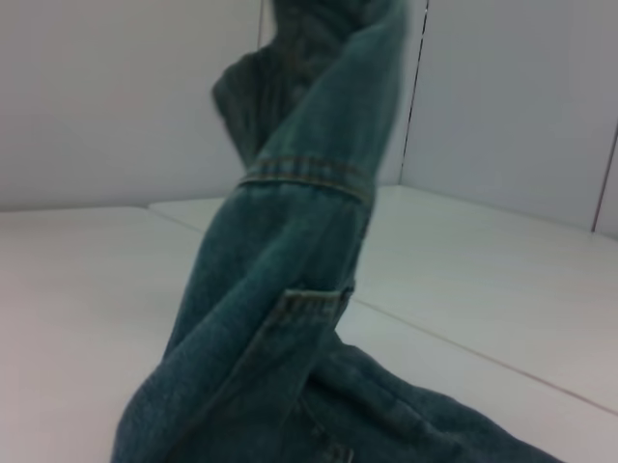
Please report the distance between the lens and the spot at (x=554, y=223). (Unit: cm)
94.5 cm.
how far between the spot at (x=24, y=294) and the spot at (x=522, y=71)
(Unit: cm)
81.2 cm.
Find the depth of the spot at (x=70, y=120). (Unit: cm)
70.4 cm.
